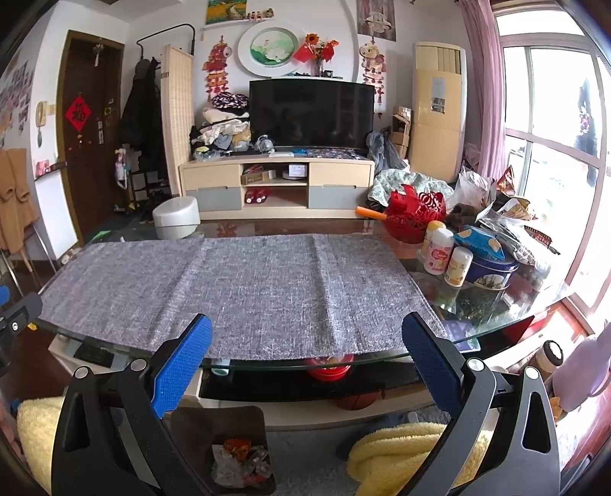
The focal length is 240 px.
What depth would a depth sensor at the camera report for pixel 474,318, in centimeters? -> 37.0 centimetres
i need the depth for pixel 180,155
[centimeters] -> 154.6 centimetres
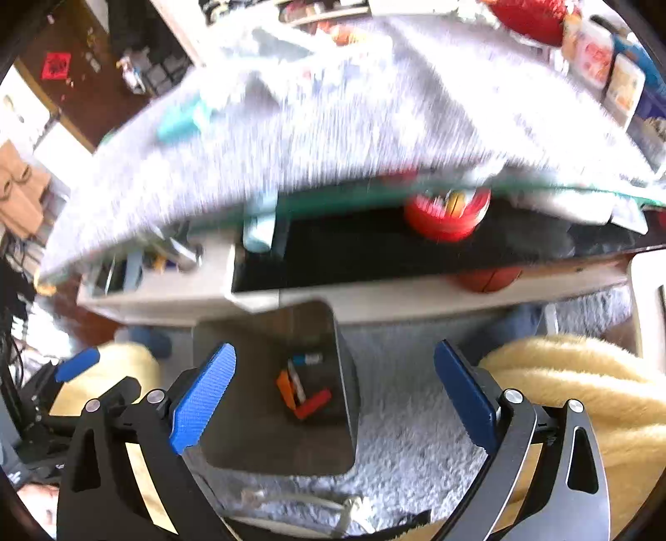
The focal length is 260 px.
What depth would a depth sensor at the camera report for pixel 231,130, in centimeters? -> 17.9 centimetres
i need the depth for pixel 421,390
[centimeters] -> 40.6 centimetres
